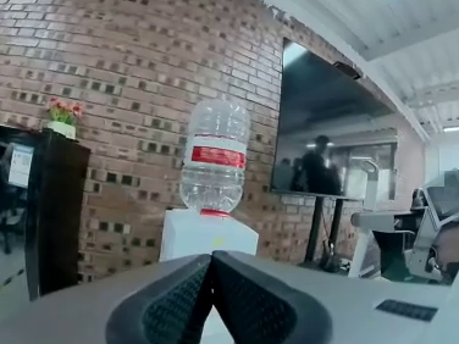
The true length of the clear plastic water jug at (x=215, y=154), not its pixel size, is 42.4 centimetres.
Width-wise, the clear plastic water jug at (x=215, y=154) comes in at 23.5 centimetres.
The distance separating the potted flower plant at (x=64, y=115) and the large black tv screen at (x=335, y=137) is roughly 133.0 centimetres.
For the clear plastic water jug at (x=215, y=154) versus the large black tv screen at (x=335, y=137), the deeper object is the large black tv screen.
